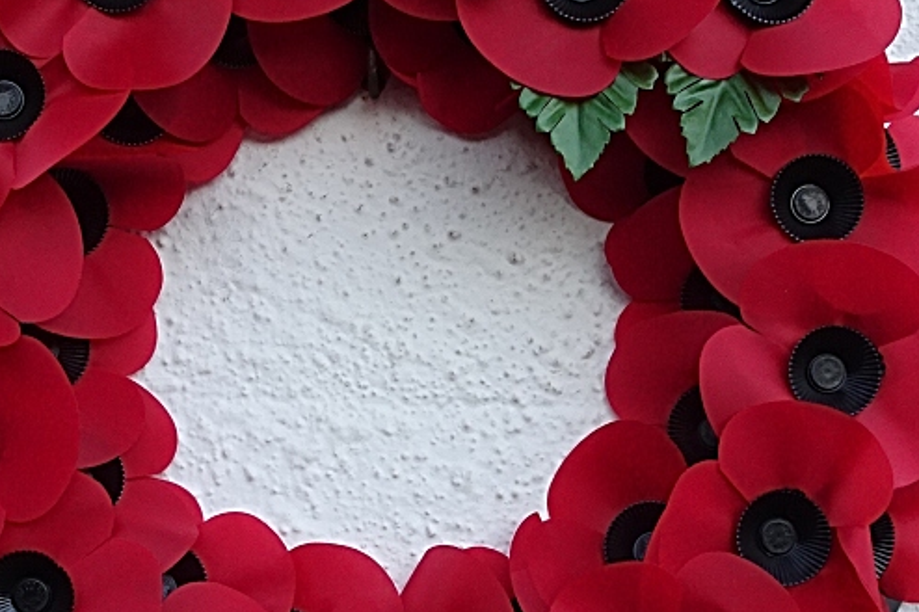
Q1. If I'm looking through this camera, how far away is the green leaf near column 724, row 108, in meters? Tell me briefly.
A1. Approximately 0.676 m.

